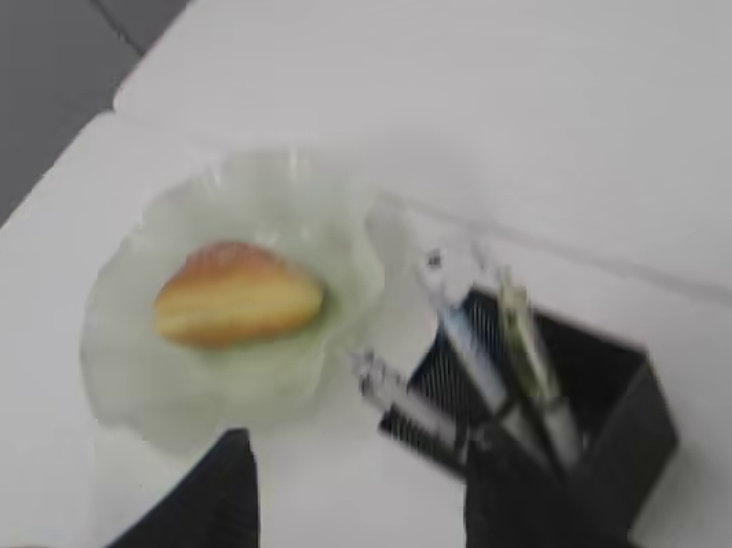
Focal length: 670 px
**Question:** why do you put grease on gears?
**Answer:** Grease cuts friction and wear between the teeth as they mesh.

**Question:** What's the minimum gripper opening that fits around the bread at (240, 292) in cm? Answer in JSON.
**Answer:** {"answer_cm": 6.2}

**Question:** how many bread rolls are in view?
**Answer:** Just one.

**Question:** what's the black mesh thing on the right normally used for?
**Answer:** It's normally used for holding pens and other small desk items.

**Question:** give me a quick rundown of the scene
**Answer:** A blurry view of a white tabletop with a golden-brown bread roll on a pale green, wavy-edged dish. To the right is a black mesh holder with pens in it, and dark gripper fingers show at the bottom edge.

